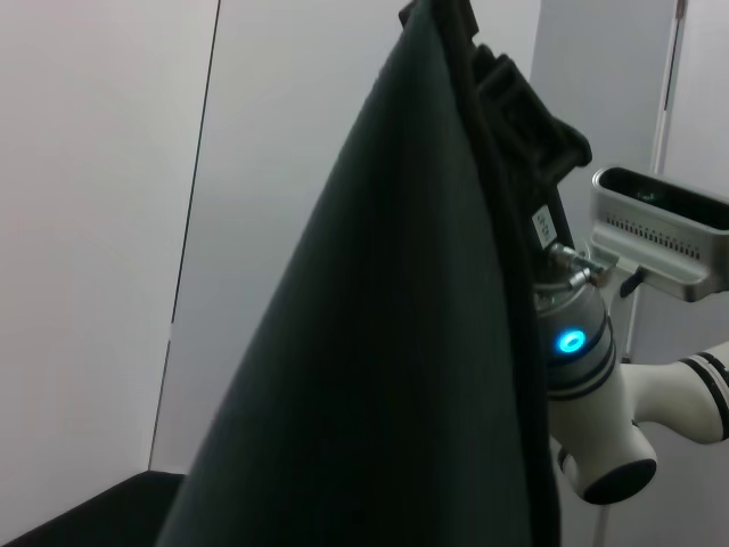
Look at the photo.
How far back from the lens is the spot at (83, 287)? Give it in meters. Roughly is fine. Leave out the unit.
0.67
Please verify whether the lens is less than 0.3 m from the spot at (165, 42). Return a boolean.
false
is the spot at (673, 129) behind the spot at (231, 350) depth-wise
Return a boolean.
true
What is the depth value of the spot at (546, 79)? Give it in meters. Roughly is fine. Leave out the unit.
1.28
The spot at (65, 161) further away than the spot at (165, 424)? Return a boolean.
false
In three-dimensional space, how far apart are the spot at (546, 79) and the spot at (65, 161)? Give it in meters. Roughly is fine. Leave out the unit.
0.94
